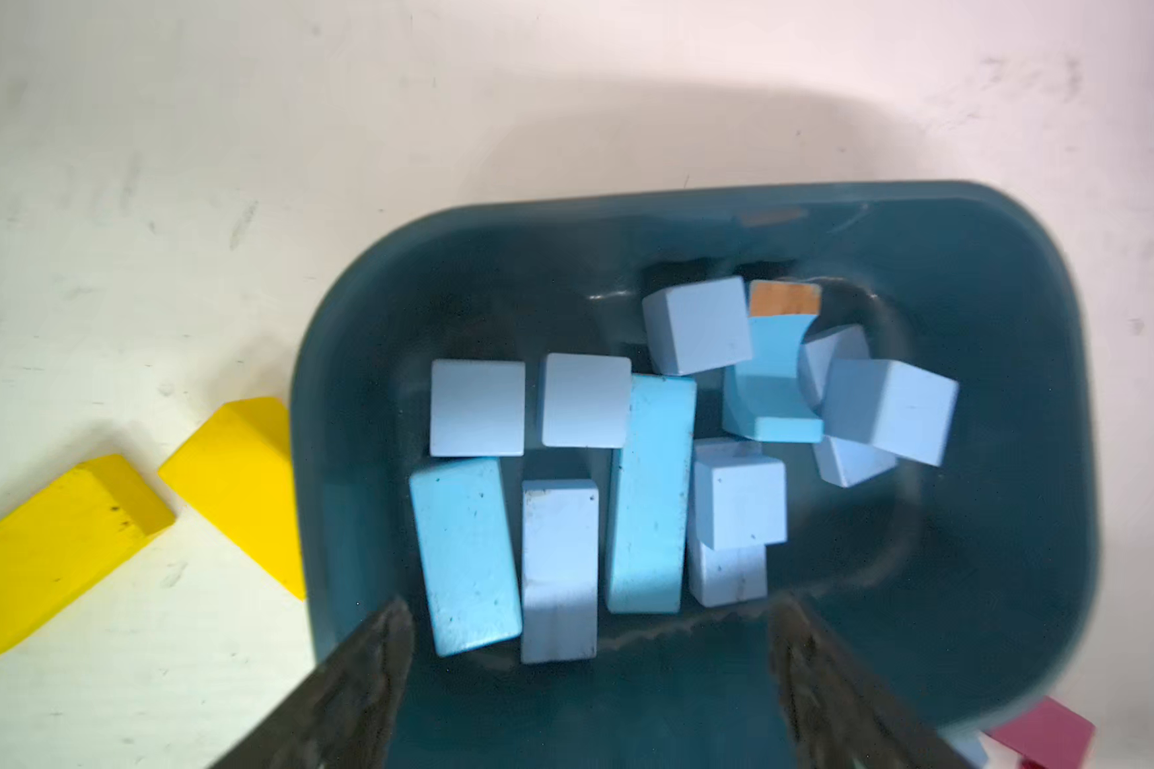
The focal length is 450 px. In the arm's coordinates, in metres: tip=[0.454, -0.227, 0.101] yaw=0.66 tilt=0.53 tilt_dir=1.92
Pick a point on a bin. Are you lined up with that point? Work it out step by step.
Bin: pixel (993, 319)
Going straight down, the gripper lands at: (557, 517)
Error right in the image ≈ 0.169 m
Error up in the image ≈ 0.070 m
Image right, in the arm's axes = (cos(yaw), sin(yaw)) = (cos(0.66), sin(0.66)) = (0.790, 0.613)
Image up, in the arm's axes = (-sin(yaw), cos(yaw)) = (-0.613, 0.790)
Move = error right * image right + error up * image up = 0.169 * (0.790, 0.613) + 0.070 * (-0.613, 0.790) = (0.091, 0.159) m
Goal = tip + move = (0.454, -0.227) + (0.091, 0.159) = (0.545, -0.068) m
Distance to move = sqrt(0.091^2 + 0.159^2) = 0.183 m
Lined up (within 0.02 m)? 0.183 >= 0.02, so no
